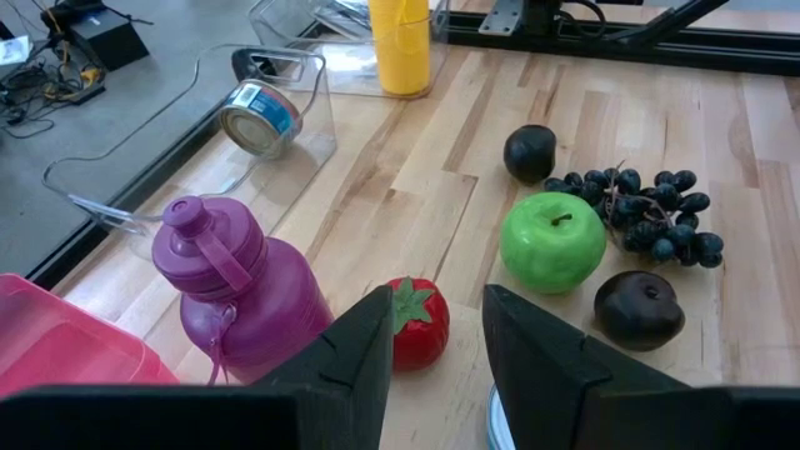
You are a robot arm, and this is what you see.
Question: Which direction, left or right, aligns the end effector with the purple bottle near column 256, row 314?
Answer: left

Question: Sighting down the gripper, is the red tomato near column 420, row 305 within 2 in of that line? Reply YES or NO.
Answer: NO.

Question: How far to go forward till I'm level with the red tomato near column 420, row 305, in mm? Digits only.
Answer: 150

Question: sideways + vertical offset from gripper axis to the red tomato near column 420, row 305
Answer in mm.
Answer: 1 to the right; 91 down

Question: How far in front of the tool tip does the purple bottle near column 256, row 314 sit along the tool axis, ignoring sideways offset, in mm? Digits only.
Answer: 73

